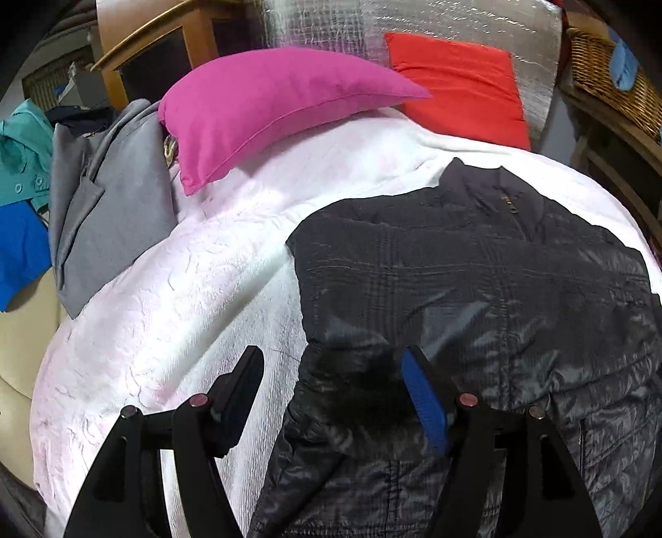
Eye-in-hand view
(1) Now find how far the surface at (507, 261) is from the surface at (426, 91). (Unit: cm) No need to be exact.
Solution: approximately 34cm
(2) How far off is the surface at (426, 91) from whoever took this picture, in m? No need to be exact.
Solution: approximately 0.32m
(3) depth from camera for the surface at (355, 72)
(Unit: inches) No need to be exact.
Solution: approximately 11in
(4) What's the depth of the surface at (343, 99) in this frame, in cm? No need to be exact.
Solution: approximately 28cm
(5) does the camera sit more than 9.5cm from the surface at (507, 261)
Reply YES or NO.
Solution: YES
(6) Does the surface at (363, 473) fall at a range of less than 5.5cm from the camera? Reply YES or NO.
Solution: NO
